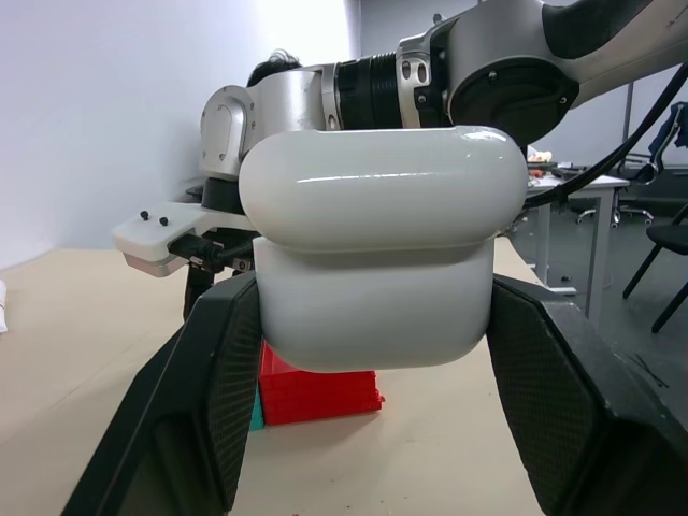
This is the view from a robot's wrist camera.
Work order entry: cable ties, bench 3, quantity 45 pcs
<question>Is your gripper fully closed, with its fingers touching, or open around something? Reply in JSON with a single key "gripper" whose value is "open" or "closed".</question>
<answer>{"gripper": "open"}</answer>
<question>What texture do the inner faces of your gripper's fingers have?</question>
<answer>A fine, grid-like texture</answer>
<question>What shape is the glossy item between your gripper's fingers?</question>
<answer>A rounded, pillow-like rectangle</answer>
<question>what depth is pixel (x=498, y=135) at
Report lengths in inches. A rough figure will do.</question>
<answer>3 inches, roughly.</answer>
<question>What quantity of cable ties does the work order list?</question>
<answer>45 pcs</answer>
